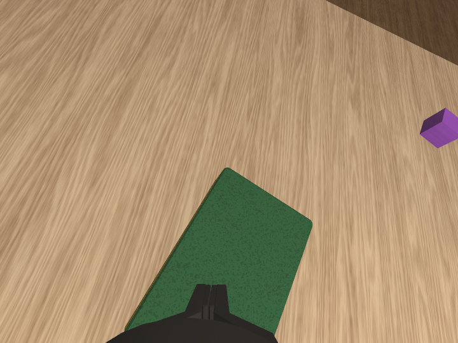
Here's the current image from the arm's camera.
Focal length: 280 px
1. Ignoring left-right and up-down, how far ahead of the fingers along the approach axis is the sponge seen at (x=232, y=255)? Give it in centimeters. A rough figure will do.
4 centimeters
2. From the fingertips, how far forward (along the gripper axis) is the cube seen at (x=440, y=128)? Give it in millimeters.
192 millimeters
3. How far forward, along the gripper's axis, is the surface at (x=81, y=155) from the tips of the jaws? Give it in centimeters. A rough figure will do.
7 centimeters
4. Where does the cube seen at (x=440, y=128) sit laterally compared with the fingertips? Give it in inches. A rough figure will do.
Right 9 inches
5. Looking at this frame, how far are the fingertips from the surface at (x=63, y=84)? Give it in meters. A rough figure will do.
0.18 meters
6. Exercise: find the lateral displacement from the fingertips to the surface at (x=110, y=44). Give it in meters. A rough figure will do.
Left 0.09 meters
